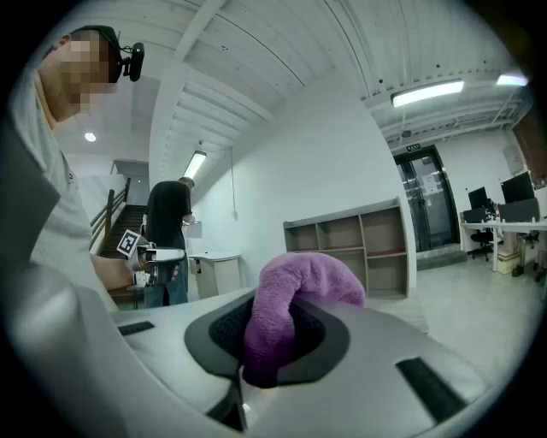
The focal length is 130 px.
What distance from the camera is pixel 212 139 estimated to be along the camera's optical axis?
1812mm

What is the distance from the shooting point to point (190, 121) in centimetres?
136.1

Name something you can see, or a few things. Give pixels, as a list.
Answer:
- cloth (299, 287)

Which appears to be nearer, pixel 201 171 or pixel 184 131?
pixel 184 131

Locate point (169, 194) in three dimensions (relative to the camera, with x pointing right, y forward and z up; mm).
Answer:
(-861, 900, 191)

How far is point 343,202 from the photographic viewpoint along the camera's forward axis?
90.7cm

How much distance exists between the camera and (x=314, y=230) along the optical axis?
3.469 ft

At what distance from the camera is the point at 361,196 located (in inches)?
32.13

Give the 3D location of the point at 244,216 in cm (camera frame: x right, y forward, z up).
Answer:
(-39.9, 175.8, 0.8)

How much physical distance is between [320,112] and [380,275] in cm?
147.5

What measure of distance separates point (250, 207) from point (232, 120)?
1284 millimetres

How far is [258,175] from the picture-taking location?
1.575 m

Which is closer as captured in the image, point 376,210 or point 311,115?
point 376,210

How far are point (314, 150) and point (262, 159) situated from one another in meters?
0.693

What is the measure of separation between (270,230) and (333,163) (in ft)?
2.991

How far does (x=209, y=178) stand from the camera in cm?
272.9

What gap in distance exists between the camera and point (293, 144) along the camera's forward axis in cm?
122.5

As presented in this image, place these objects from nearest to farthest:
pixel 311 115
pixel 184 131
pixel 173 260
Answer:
1. pixel 173 260
2. pixel 311 115
3. pixel 184 131
